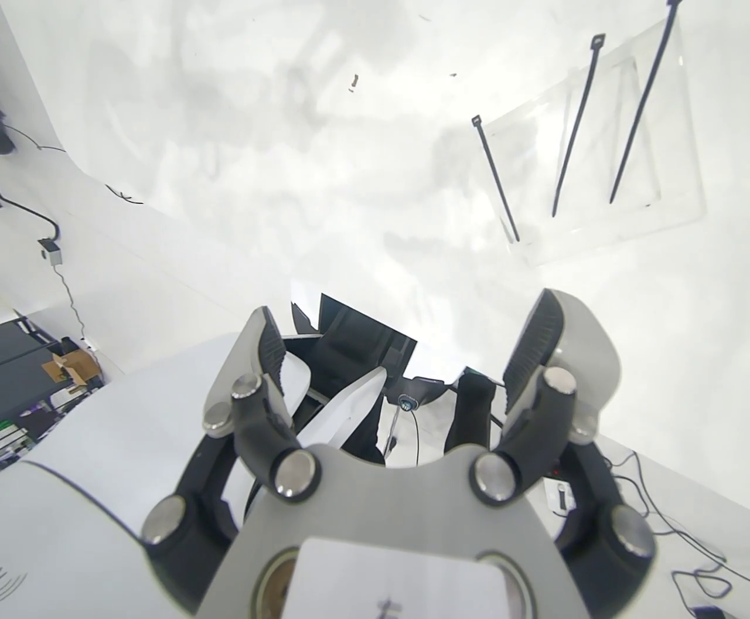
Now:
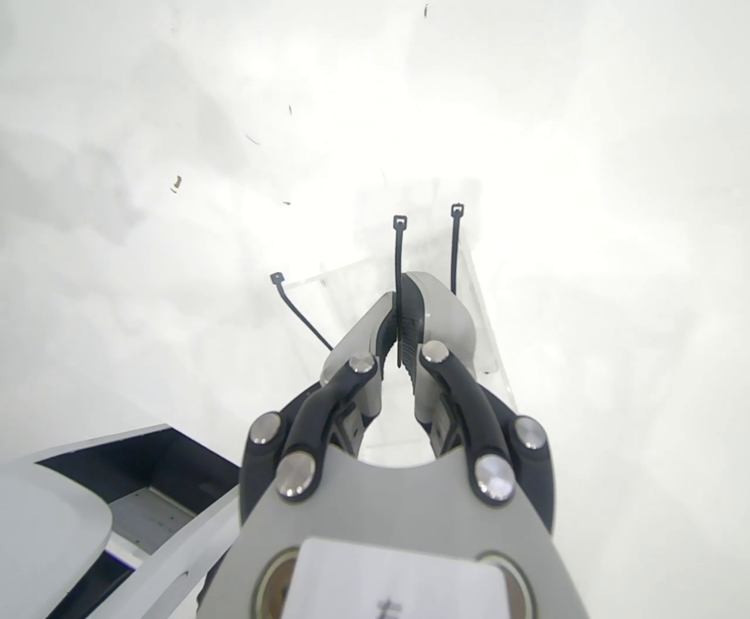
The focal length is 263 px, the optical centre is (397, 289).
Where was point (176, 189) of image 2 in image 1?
[353, 88]
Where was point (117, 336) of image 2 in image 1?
[303, 233]
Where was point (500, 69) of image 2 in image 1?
out of view
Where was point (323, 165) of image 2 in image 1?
[493, 23]
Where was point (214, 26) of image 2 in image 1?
out of view
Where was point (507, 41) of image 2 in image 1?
out of view
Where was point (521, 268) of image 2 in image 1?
[705, 86]
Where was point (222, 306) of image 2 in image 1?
[389, 191]
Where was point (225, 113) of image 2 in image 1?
out of view
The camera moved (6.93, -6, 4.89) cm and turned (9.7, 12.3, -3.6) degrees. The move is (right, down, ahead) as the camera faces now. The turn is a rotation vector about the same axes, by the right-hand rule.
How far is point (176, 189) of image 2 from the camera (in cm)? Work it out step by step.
Match in image 1: (353, 88)
Lens distortion: small
Corrected for the turn = (353, 88) rotated by (-9.7, -12.3, 3.6) degrees = (311, 139)
Shift in x = 311 - 176 = 135 px
Pixels from centre = 311 - 397 = -86 px
Depth = (focal length * move right - pixels from centre * move ahead) / shift = (263 * 6.93 - (-86) * 4.89) / 135 = (1822.59 - (-420.54)) / 135 = 2243.13 / 135 = 16.6 cm
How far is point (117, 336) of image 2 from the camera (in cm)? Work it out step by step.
Match in image 1: (303, 233)
Lens distortion: small
Corrected for the turn = (303, 233) rotated by (-9.7, -12.3, 3.6) degrees = (239, 267)
Shift in x = 239 - 117 = 122 px
Pixels from centre = 239 - 397 = -158 px
Depth = (focal length * move right - pixels from centre * move ahead) / shift = (263 * 6.93 - (-158) * 4.89) / 122 = (1822.59 - (-772.62)) / 122 = 2595.21 / 122 = 21.3 cm
